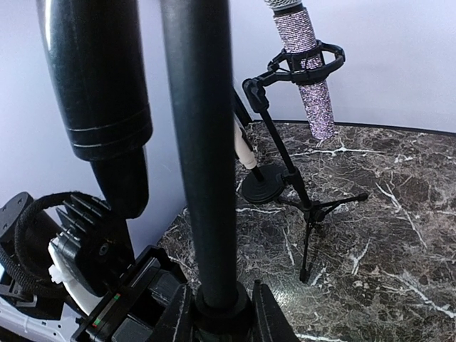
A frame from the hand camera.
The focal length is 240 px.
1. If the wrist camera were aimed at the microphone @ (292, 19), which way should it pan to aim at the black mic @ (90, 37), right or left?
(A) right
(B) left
B
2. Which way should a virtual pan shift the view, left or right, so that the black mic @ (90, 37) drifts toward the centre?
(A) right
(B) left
B
